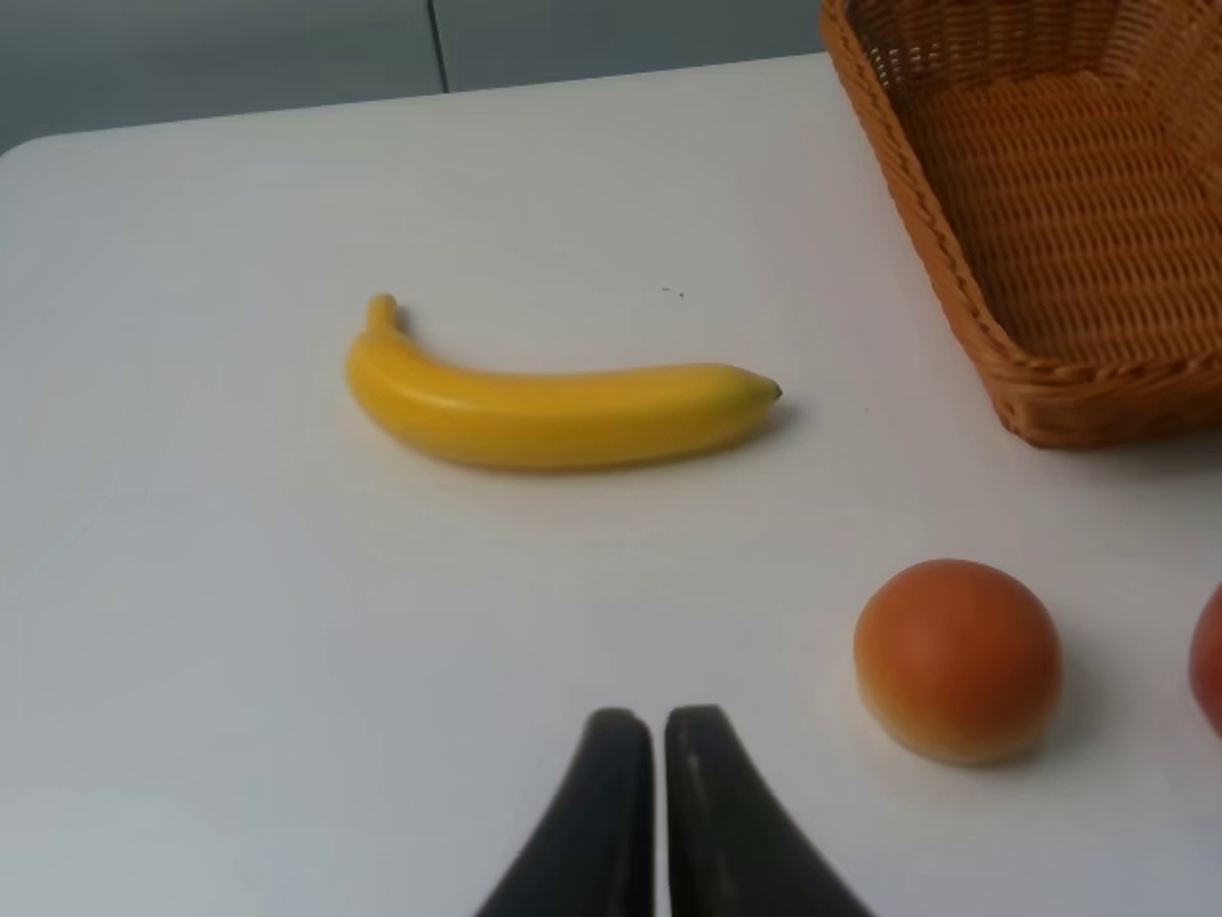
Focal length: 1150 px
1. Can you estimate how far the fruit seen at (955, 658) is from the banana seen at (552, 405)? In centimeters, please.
18
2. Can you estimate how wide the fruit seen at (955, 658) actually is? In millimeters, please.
65
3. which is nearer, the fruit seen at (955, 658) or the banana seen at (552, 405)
fruit
